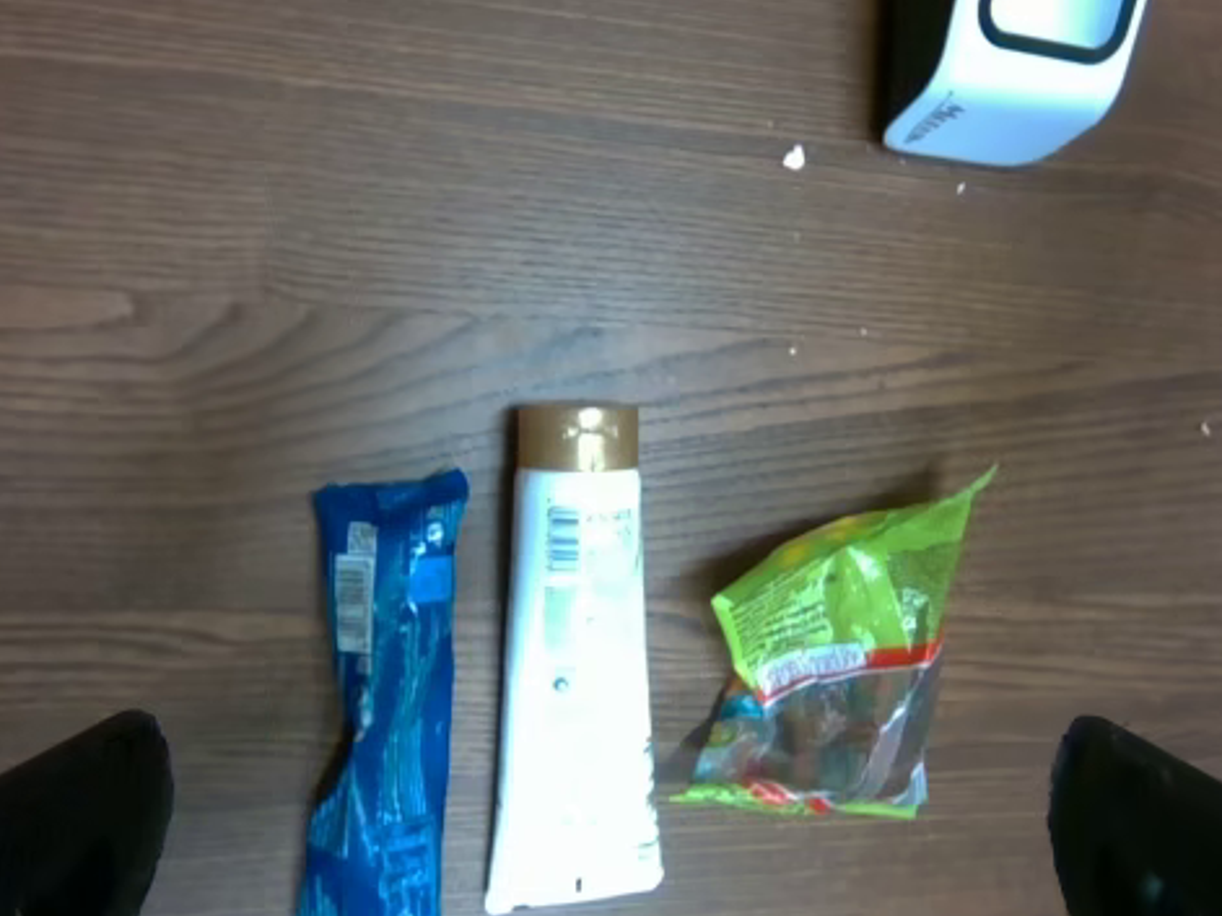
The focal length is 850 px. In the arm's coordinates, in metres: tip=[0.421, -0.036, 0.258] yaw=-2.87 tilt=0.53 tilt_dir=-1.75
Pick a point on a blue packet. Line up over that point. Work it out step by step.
Blue packet: at (385, 522)
Going straight down, the gripper lands at: (443, 563)
Offset right in the image ≈ -0.023 m
Offset up in the image ≈ 0.016 m
Image right, in the arm's axes = (cos(yaw), sin(yaw)) = (cos(-2.87), sin(-2.87)) = (-0.963, -0.268)
Image up, in the arm's axes = (-sin(yaw), cos(yaw)) = (0.268, -0.963)
Move = offset right × image right + offset up × image up = -0.023 × (-0.963, -0.268) + 0.016 × (0.268, -0.963) = (0.026, -0.009) m
New position = tip + move = (0.421, -0.036) + (0.026, -0.009) = (0.447, -0.045) m
Distance to move = √(0.026² + (-0.009)²) = 0.028 m
Lined up to begin with (within 0.02 m)? 0.028 ≥ 0.02, so no
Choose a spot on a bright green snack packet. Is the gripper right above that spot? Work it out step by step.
Bright green snack packet: at (831, 616)
Going straight down, the gripper lands at: (443, 563)
Offset right in the image ≈ 0.160 m
Offset up in the image ≈ -0.023 m
Image right, in the arm's axes = (cos(yaw), sin(yaw)) = (cos(-2.87), sin(-2.87)) = (-0.963, -0.268)
Image up, in the arm's axes = (-sin(yaw), cos(yaw)) = (0.268, -0.963)
Move = offset right × image right + offset up × image up = 0.160 × (-0.963, -0.268) + (-0.023) × (0.268, -0.963) = (-0.160, -0.021) m
New position = tip + move = (0.421, -0.036) + (-0.160, -0.021) = (0.261, -0.057) m
Distance to move = √((-0.160)² + (-0.021)²) = 0.161 m
Lined up (within 0.02 m)? 0.161 ≥ 0.02, so no
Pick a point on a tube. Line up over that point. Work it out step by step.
Tube: at (577, 826)
Going straight down, the gripper lands at: (443, 563)
Offset right in the image ≈ 0.057 m
Offset up in the image ≈ -0.110 m
Image right, in the arm's axes = (cos(yaw), sin(yaw)) = (cos(-2.87), sin(-2.87)) = (-0.963, -0.268)
Image up, in the arm's axes = (-sin(yaw), cos(yaw)) = (0.268, -0.963)
Move = offset right × image right + offset up × image up = 0.057 × (-0.963, -0.268) + (-0.110) × (0.268, -0.963) = (-0.084, 0.091) m
New position = tip + move = (0.421, -0.036) + (-0.084, 0.091) = (0.337, 0.055) m
Distance to move = √((-0.084)² + 0.091²) = 0.124 m
Lined up to begin with (within 0.02 m)? 0.124 ≥ 0.02, so no
